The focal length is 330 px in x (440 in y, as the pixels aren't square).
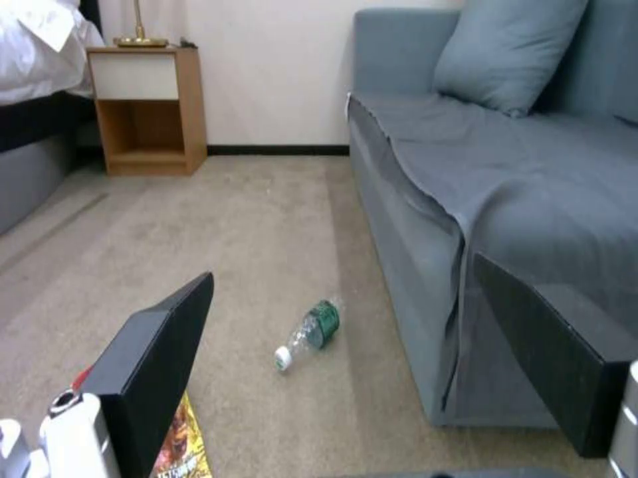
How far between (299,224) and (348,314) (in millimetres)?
446

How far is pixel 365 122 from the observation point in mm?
1023

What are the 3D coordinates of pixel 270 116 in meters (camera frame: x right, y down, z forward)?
(-0.270, -0.500, 1.841)

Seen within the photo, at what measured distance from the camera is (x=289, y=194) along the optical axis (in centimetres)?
141.5

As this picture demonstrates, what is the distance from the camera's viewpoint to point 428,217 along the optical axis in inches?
19.22

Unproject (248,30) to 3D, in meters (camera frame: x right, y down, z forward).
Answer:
(-0.363, -0.804, 1.711)

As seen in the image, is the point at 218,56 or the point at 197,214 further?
the point at 218,56

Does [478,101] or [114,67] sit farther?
[114,67]

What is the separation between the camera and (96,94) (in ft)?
4.789

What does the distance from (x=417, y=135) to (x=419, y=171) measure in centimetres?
20.5

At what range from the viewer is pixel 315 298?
83.9 cm

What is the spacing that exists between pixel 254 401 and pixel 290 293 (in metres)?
0.293

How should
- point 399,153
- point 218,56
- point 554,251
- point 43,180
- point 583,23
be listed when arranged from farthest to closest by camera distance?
point 218,56, point 43,180, point 583,23, point 399,153, point 554,251

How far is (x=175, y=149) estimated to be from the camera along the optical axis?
5.522 feet

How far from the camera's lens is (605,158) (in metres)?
0.610

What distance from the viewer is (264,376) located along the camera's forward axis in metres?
0.635

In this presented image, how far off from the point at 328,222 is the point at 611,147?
2.571 ft

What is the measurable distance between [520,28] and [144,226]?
4.444ft

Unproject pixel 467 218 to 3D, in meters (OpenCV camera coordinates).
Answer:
(0.180, -0.015, 0.394)

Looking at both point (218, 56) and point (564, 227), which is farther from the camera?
point (218, 56)

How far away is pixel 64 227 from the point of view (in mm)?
1142

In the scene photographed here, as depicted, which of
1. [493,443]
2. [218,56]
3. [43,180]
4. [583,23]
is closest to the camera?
[493,443]

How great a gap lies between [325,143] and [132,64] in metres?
0.992
